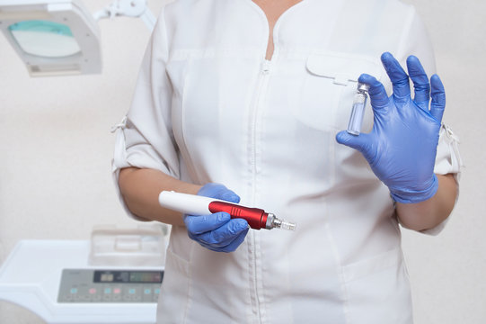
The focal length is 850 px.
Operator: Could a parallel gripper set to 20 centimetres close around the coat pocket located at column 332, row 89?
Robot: Yes.
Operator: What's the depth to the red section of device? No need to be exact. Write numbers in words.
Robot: One hundred five centimetres.
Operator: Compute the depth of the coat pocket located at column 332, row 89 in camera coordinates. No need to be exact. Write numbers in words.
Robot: One hundred thirteen centimetres.
